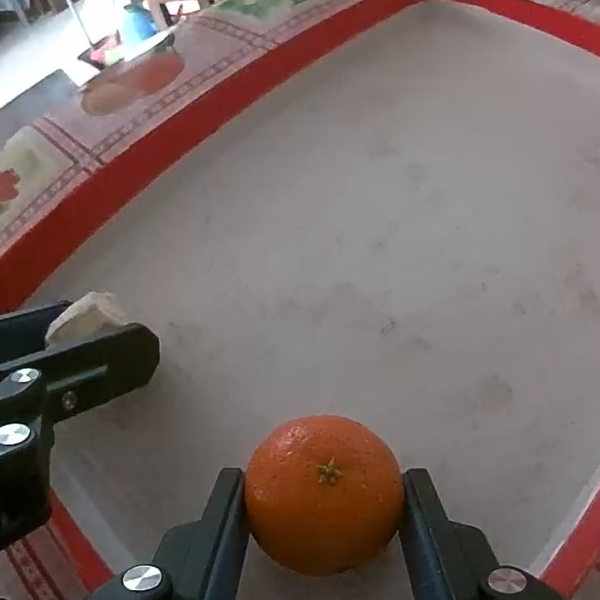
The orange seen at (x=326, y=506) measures 34 mm across.
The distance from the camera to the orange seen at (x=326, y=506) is 98 mm.
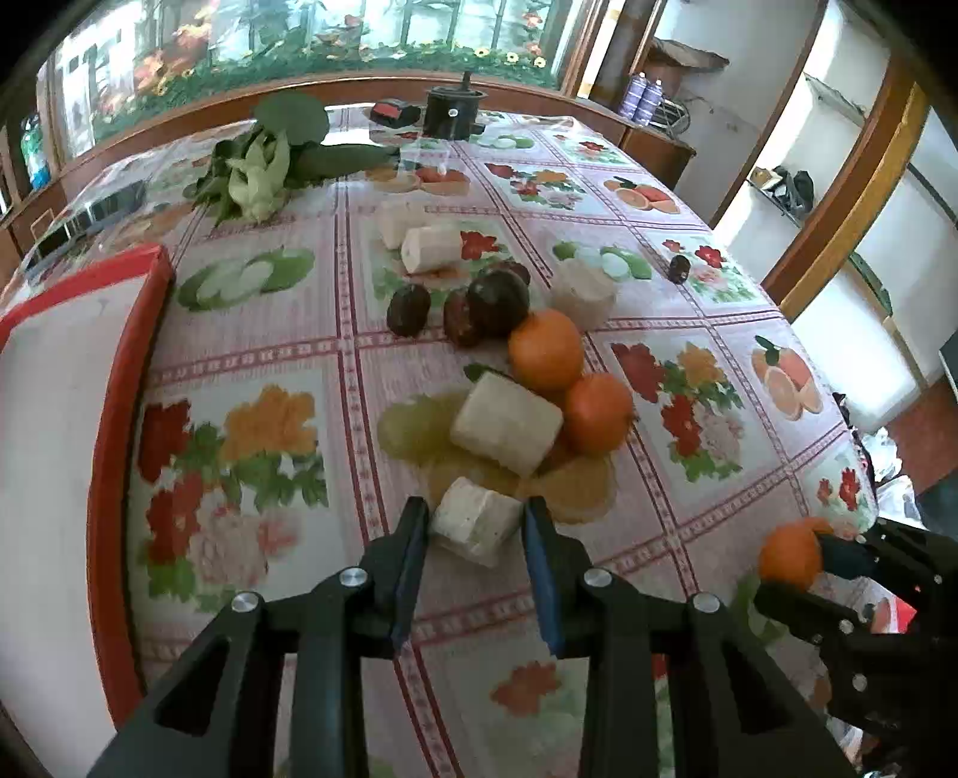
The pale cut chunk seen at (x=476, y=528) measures 24 mm across.
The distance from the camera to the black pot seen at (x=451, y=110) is 300 mm.
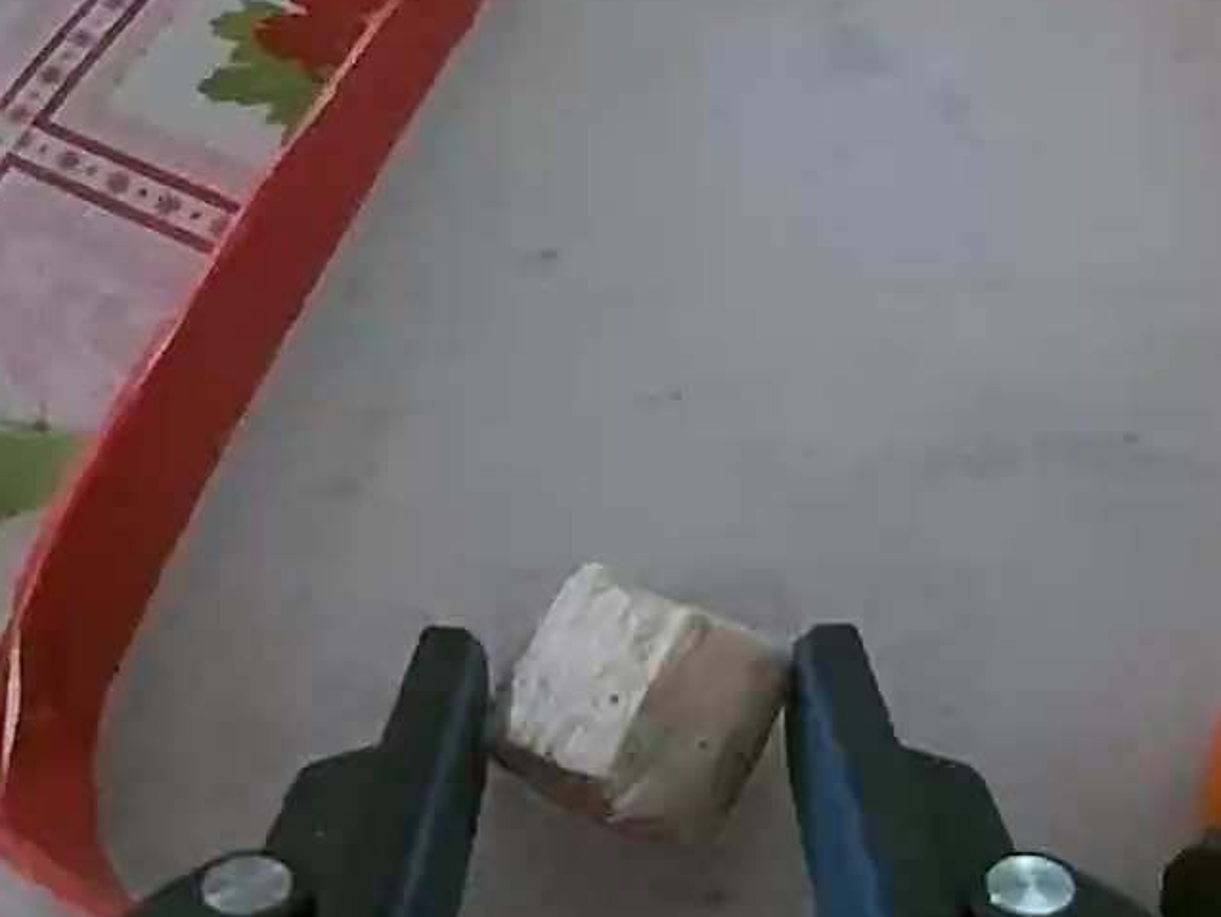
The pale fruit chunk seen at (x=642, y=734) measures 25 mm across.
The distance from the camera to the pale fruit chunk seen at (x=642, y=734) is 104 mm.
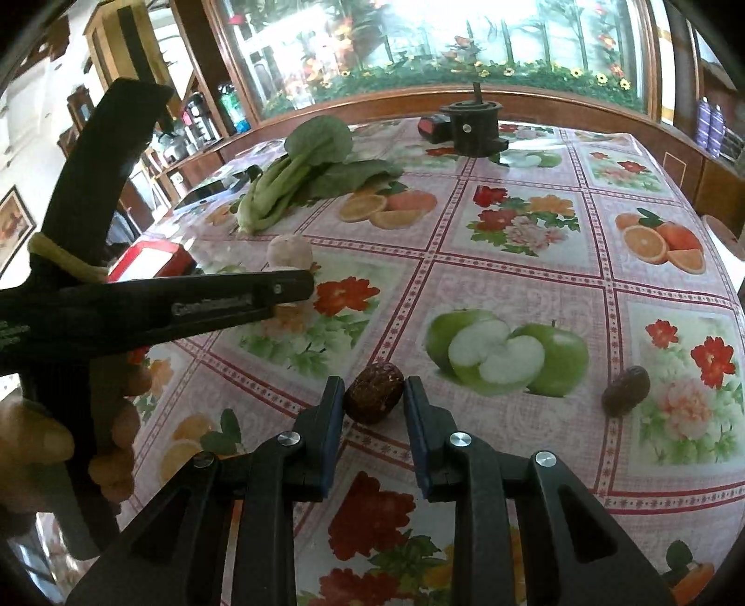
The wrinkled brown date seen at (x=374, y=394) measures 20 mm across.
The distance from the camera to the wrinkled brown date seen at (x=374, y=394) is 110 mm.
